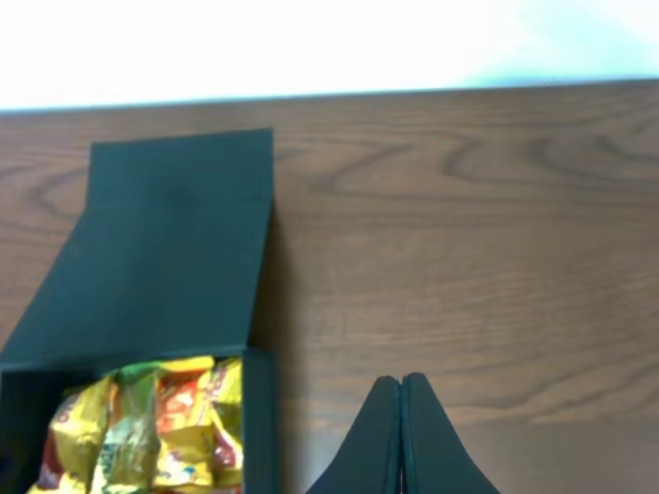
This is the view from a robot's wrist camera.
Is the lid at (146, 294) positioned less than 46 cm from the arm's fingertips? Reply YES or NO. Answer: YES
